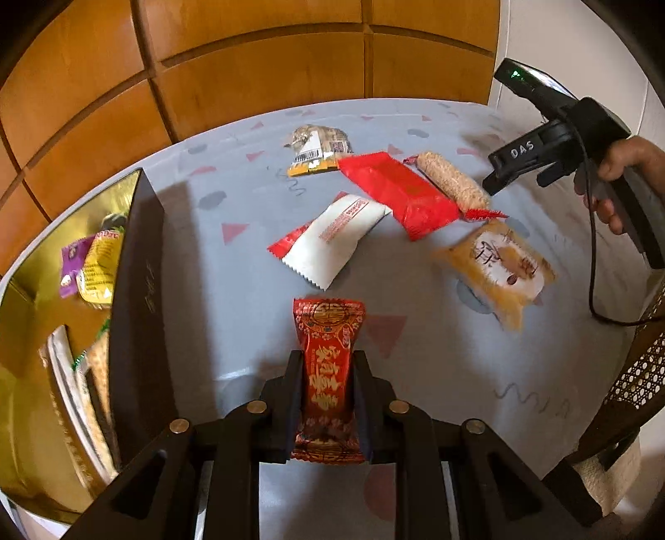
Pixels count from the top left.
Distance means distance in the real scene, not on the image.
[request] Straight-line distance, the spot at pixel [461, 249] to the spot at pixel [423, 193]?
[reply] 6.8cm
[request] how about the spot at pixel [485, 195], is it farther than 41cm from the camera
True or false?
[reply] false
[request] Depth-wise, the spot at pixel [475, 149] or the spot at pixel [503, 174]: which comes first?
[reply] the spot at pixel [503, 174]
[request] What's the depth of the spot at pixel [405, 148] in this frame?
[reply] 26.2cm
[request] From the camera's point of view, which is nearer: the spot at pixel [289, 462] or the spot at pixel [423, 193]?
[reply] the spot at pixel [289, 462]
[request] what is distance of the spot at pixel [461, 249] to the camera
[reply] 14.2cm
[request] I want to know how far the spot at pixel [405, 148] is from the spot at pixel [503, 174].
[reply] 13.2cm
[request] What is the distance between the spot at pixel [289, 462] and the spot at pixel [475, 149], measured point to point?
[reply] 39.9cm
